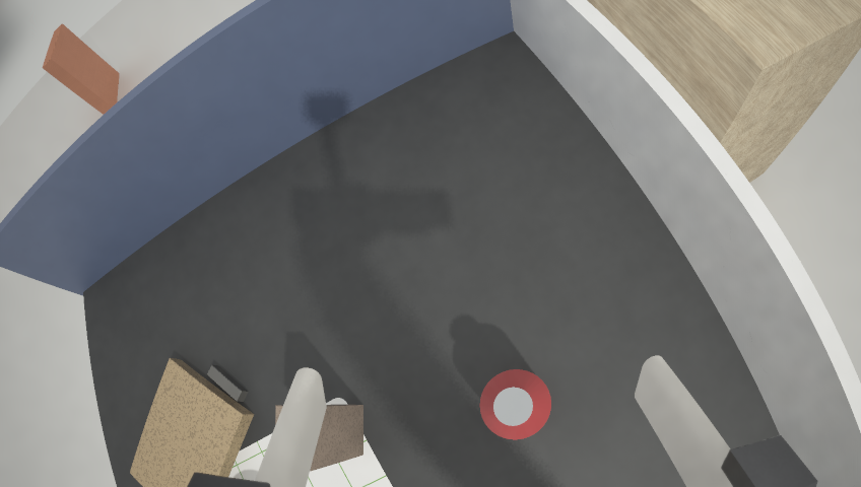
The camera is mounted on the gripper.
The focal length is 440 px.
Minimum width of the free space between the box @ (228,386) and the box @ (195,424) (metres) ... 0.006
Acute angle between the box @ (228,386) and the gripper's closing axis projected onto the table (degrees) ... 30
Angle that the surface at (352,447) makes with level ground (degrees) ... 90
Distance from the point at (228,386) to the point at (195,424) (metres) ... 0.076
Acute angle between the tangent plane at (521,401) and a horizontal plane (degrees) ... 0
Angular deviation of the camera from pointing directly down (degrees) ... 23
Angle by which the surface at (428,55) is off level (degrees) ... 90
